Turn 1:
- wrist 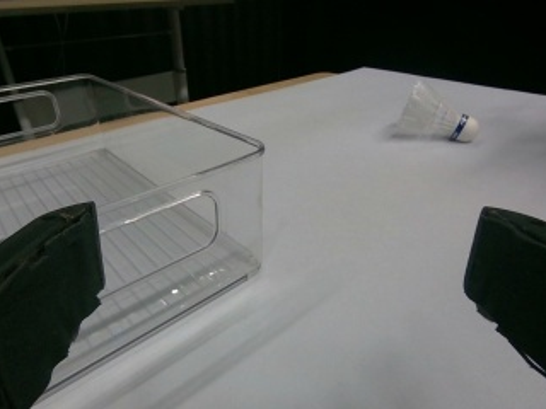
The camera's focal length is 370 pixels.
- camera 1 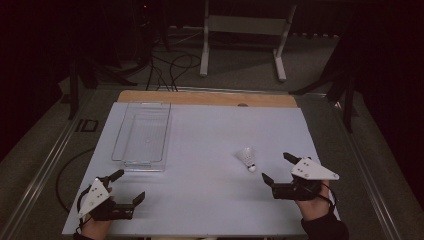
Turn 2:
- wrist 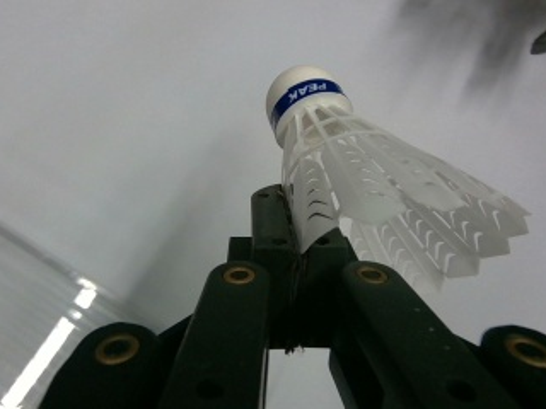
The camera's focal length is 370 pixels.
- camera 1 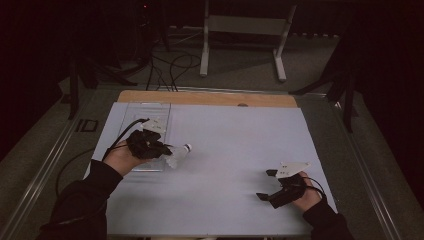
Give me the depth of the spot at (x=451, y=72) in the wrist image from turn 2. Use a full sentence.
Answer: Measured from the camera, the spot at (x=451, y=72) in the wrist image from turn 2 is 32.6 cm away.
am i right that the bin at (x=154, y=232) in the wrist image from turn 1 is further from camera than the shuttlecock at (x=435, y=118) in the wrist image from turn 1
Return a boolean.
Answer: false
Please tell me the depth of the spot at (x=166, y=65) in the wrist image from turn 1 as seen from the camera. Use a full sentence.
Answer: The range from the camera to the spot at (x=166, y=65) in the wrist image from turn 1 is 189.8 cm.
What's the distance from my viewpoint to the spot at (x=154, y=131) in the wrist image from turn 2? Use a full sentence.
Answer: The spot at (x=154, y=131) in the wrist image from turn 2 is at a depth of 26.9 cm.
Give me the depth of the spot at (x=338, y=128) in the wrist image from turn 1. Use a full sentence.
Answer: As far as I can tell, the spot at (x=338, y=128) in the wrist image from turn 1 is 43.2 cm from the camera.
